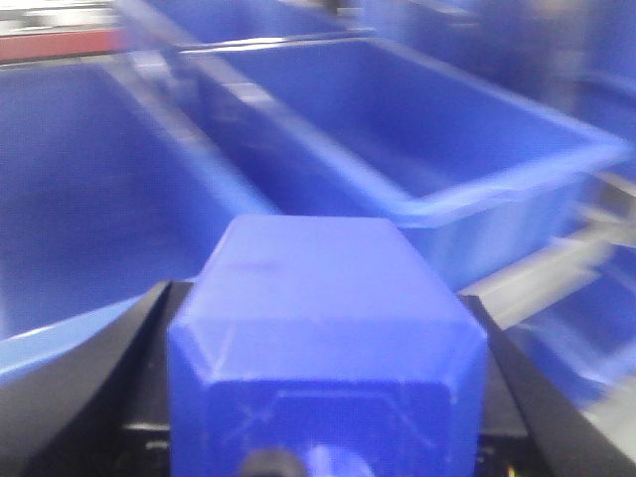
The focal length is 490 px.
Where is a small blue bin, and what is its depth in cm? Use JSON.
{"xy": [343, 126], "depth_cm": 90.4}
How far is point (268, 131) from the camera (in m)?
0.579
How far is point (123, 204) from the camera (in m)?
0.663
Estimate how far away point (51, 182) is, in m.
0.657
